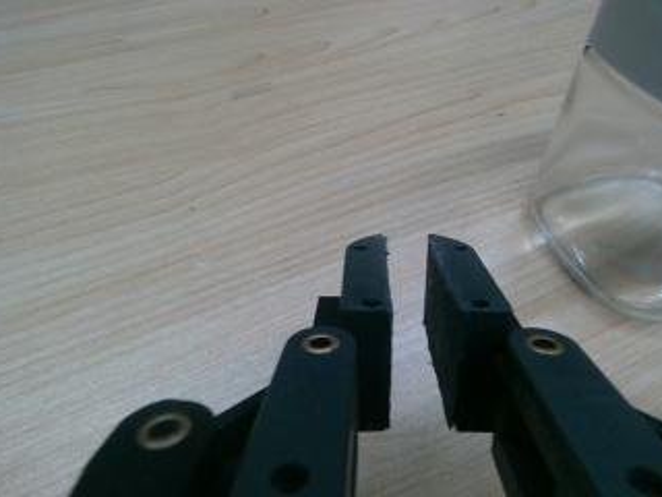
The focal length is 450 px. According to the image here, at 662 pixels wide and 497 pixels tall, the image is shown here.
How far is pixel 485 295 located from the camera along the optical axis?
7.9 centimetres

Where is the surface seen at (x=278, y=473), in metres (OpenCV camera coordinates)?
(-0.006, 0.024, 0.049)

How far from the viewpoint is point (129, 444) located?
0.182 feet

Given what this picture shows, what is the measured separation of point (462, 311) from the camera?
7.4cm

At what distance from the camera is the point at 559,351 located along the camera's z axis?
0.221 ft

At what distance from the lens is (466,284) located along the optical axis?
83 mm

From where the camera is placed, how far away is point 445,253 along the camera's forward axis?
97 mm

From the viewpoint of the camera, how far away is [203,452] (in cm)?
5.5

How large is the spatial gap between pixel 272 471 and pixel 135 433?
2.0 centimetres

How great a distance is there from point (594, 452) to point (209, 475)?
0.150ft

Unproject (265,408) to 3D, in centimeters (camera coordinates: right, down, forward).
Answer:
(-0.8, 2.1, 5.8)

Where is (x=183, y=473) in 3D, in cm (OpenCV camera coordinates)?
(-1.6, 2.5, 5.1)

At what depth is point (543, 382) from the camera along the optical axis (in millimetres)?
60

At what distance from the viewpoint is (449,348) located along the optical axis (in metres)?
0.083
